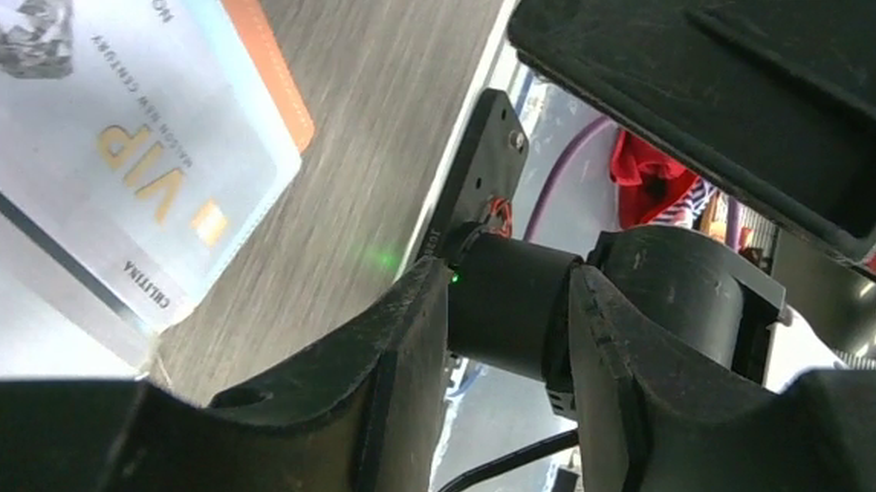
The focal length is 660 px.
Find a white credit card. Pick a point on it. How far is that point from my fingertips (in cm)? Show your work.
Where the fingertips would meet: at (504, 264), depth ~ 14.9 cm
White credit card: at (58, 74), depth ~ 12.2 cm
Ahead = object depth - fingertip depth = 12.2 - 14.9 = -2.7 cm
Right of the fingertips ~ -8.3 cm
Down from the fingertips ~ -3.9 cm
Distance = sqrt(ahead**2 + right**2 + down**2) = sqrt((-2.7)**2 + (-8.3)**2 + (-3.9)**2) = 9.6 cm
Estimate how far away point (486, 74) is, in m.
0.340
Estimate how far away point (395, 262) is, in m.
0.286
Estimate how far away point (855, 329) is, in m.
0.288
